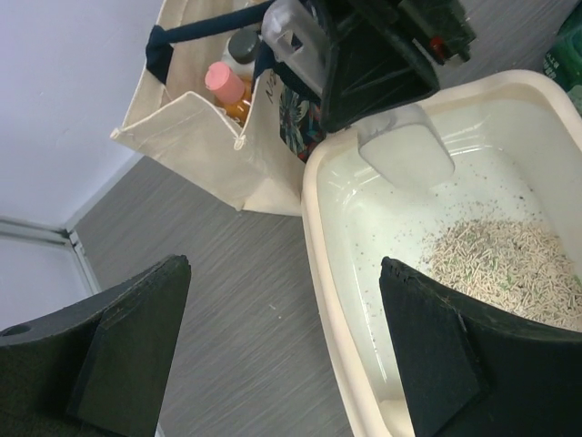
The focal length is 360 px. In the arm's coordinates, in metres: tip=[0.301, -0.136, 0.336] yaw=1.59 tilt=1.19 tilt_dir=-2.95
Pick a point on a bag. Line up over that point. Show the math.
Bag: at (221, 150)
Spot straight below the gripper: (386, 302)
Error right in the picture ≈ -0.131 m
Error up in the picture ≈ 0.145 m
Picture right, in the arm's axes = (cos(yaw), sin(yaw)) = (cos(1.59), sin(1.59)) = (-0.019, 1.000)
Picture up, in the arm's axes = (-sin(yaw), cos(yaw)) = (-1.000, -0.019)
Move = error right × picture right + error up × picture up = -0.131 × (-0.019, 1.000) + 0.145 × (-1.000, -0.019) = (-0.143, -0.134) m
New position = tip + move = (0.301, -0.136) + (-0.143, -0.134) = (0.158, -0.270) m
Length of the move = √((-0.143)² + (-0.134)²) = 0.196 m
Already lined up (within 0.02 m)? 0.196 ≥ 0.02, so no
